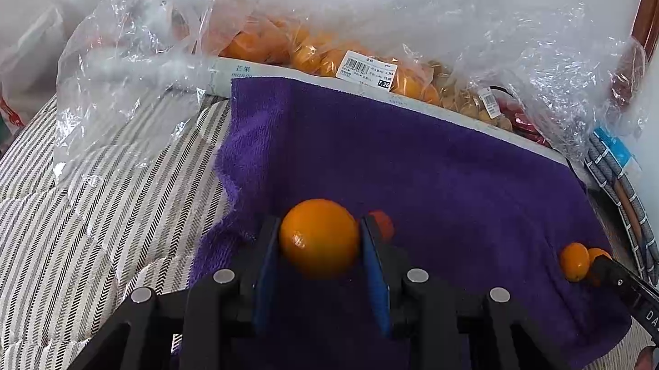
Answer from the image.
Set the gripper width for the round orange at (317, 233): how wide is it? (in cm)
3.3 cm
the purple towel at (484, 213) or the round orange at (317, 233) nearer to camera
the round orange
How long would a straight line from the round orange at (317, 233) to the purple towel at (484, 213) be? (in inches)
6.2 in
